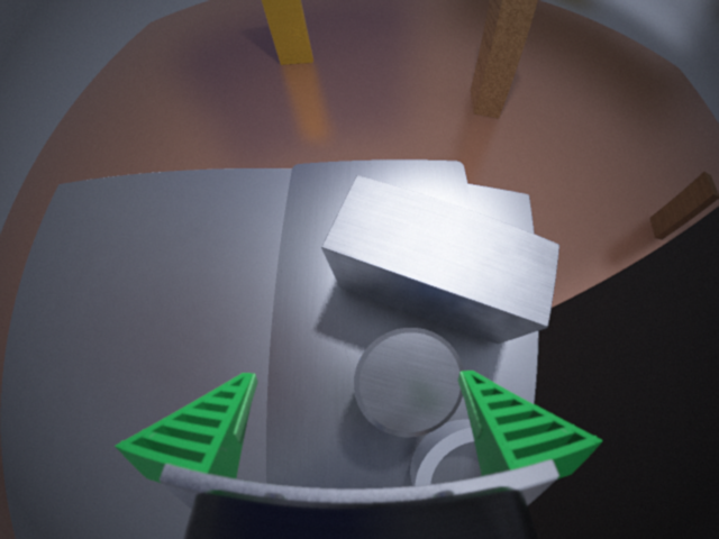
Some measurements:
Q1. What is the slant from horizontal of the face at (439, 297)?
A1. about 90°

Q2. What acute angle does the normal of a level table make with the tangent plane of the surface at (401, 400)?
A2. about 90°

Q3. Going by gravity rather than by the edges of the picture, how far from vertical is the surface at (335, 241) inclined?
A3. about 90°

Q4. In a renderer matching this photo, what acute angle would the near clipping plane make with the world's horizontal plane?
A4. about 20°

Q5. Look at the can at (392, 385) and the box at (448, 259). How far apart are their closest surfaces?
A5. about 3.1 centimetres

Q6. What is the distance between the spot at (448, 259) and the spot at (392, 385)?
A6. about 9.7 centimetres

